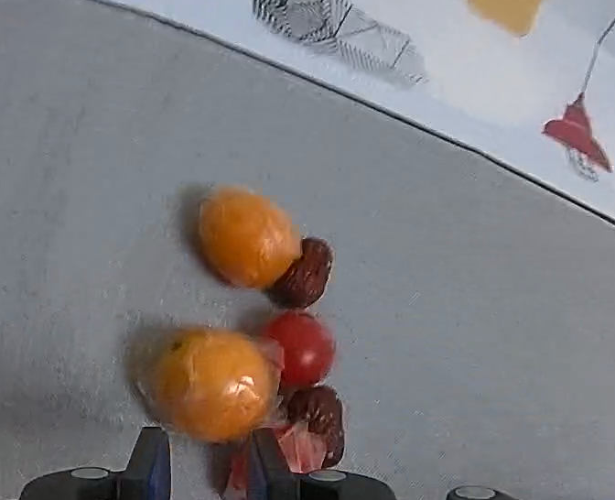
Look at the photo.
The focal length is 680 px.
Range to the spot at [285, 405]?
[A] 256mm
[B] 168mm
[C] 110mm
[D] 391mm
[A] 256mm
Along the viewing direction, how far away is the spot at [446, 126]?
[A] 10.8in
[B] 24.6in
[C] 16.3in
[C] 16.3in
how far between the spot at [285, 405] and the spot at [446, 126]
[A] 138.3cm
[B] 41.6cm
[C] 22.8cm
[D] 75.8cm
[C] 22.8cm
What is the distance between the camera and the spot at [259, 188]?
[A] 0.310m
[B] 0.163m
[A] 0.310m
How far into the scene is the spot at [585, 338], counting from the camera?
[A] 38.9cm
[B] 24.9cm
[A] 38.9cm
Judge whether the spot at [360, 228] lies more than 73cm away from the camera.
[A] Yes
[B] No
[B] No
